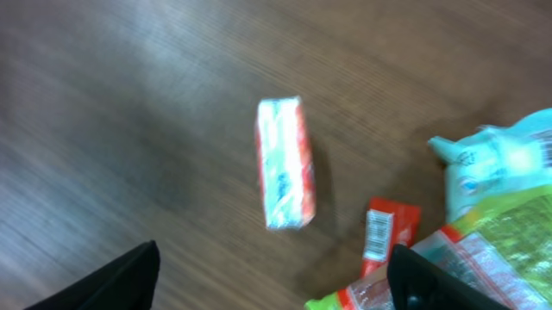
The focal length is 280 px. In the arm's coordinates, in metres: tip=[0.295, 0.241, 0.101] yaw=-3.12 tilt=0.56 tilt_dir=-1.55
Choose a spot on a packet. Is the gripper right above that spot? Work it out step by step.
Packet: pixel (286, 175)
Spot straight below the gripper: (274, 231)
Gap right in the image ≈ 0.007 m
Gap up in the image ≈ 0.031 m
Image right, in the arm's axes = (cos(yaw), sin(yaw)) = (cos(-3.12), sin(-3.12)) = (-1.000, -0.022)
Image up, in the arm's axes = (-sin(yaw), cos(yaw)) = (0.022, -1.000)
Move = gap right × image right + gap up × image up = 0.007 × (-1.000, -0.022) + 0.031 × (0.022, -1.000) = (-0.006, -0.031) m
Goal = tip + move = (0.295, 0.241) + (-0.006, -0.031) = (0.289, 0.210) m
Distance to move = √((-0.006)² + (-0.031)²) = 0.032 m
Lined up (within 0.02 m)? 0.032 ≥ 0.02, so no
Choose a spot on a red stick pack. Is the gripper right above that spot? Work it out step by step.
Red stick pack: pixel (392, 216)
Spot straight below the gripper: (274, 231)
Gap right in the image ≈ 0.083 m
Gap up in the image ≈ 0.004 m
Image right, in the arm's axes = (cos(yaw), sin(yaw)) = (cos(-3.12), sin(-3.12)) = (-1.000, -0.022)
Image up, in the arm's axes = (-sin(yaw), cos(yaw)) = (0.022, -1.000)
Move = gap right × image right + gap up × image up = 0.083 × (-1.000, -0.022) + 0.004 × (0.022, -1.000) = (-0.083, -0.006) m
Goal = tip + move = (0.295, 0.241) + (-0.083, -0.006) = (0.212, 0.235) m
Distance to move = √((-0.083)² + (-0.006)²) = 0.083 m
Lined up (within 0.02 m)? 0.083 ≥ 0.02, so no
